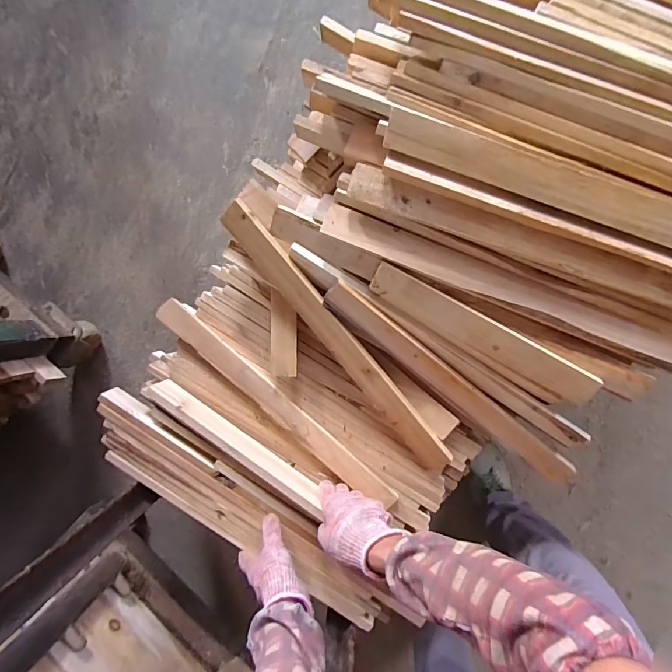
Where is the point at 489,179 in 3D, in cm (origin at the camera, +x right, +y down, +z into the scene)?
(17.9, -18.2, 46.7)

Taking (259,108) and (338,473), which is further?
(259,108)

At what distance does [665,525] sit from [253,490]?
0.909 meters

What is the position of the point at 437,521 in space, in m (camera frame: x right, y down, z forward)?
(0.247, 0.453, 0.975)

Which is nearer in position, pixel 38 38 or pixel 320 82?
pixel 320 82

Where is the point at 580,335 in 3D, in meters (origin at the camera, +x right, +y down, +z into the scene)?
(0.314, -0.001, 0.514)

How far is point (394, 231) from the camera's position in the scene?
1.722 ft

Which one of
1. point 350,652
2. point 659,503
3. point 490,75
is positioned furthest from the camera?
point 659,503

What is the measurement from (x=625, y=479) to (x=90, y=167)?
55.27 inches

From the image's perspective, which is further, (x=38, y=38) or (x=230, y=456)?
(x=38, y=38)

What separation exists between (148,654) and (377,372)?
2.331 feet

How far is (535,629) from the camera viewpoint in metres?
0.306

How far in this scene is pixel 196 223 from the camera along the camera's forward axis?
0.925 meters

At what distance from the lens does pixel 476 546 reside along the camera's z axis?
1.368 feet

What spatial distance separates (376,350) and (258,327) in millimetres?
200

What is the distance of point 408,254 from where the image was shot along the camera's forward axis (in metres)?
0.524

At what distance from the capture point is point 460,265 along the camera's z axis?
52.0 cm

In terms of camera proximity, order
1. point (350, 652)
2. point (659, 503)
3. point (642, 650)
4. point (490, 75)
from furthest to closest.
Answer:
point (659, 503)
point (350, 652)
point (490, 75)
point (642, 650)

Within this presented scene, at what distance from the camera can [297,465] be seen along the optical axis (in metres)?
0.657

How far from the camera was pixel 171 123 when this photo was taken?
902 mm

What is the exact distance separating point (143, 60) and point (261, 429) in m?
0.865

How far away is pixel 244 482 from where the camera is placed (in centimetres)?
62.1

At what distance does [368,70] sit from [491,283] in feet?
1.041
